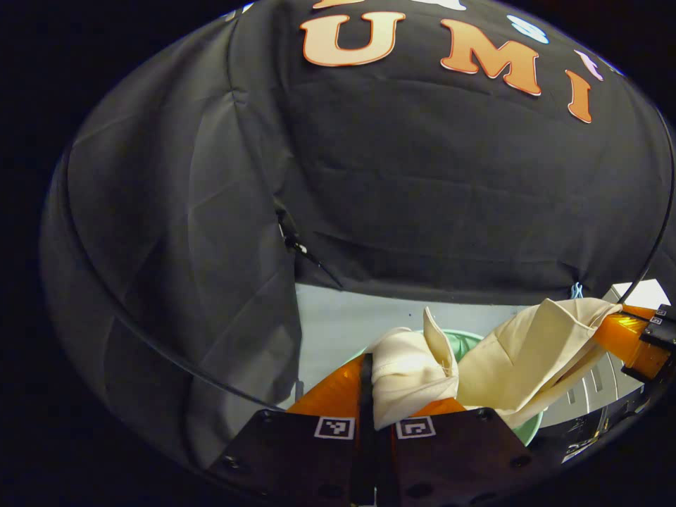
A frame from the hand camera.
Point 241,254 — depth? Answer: 65.2 cm.
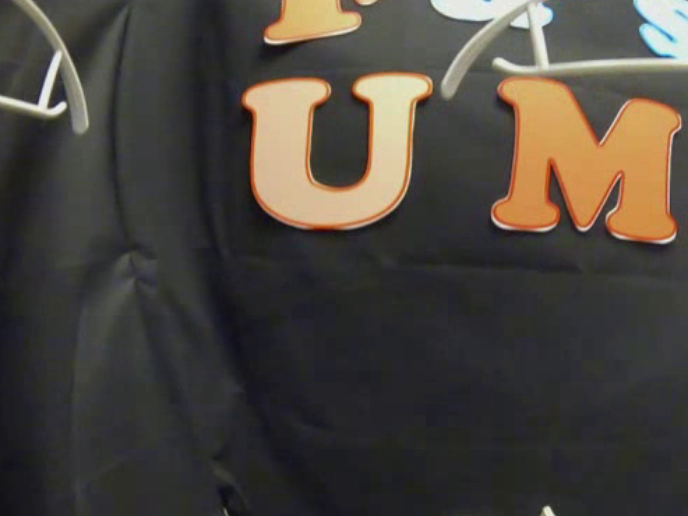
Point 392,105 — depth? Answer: 69.4 cm.
